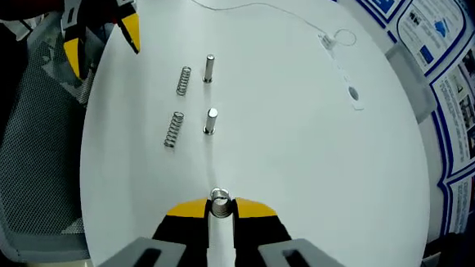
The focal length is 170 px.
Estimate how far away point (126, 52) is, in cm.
30.1
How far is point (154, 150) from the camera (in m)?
0.231
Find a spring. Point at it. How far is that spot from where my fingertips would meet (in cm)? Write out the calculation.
Where the fingertips would meet: pixel (227, 197), depth ≈ 12.5 cm
Spring: pixel (176, 122), depth ≈ 25.2 cm
Ahead = object depth - fingertip depth = 25.2 - 12.5 = 12.7 cm
Right of the fingertips ≈ -7.3 cm
Down from the fingertips ≈ -5.6 cm
Total distance = √(ahead² + right² + down²) = √(12.7² + (-7.3)² + (-5.6)²) = 15.7 cm
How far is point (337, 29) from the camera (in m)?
0.501
